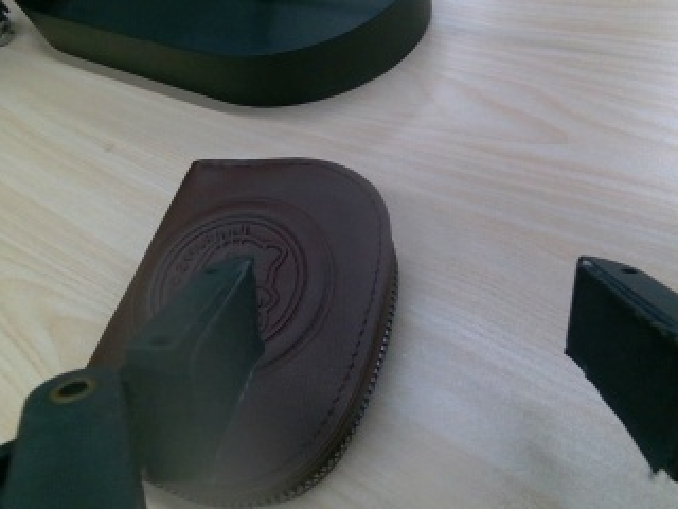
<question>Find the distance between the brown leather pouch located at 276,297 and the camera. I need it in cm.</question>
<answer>approximately 14.1 cm</answer>
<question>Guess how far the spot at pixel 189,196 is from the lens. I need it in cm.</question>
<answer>approximately 16.9 cm</answer>
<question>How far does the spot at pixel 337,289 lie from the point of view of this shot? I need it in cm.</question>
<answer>approximately 13.9 cm</answer>
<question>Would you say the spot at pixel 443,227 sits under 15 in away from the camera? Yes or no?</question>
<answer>yes</answer>
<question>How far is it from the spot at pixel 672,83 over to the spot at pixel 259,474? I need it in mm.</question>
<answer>approximately 225 mm</answer>
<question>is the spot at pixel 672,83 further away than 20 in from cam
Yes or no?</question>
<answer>no</answer>
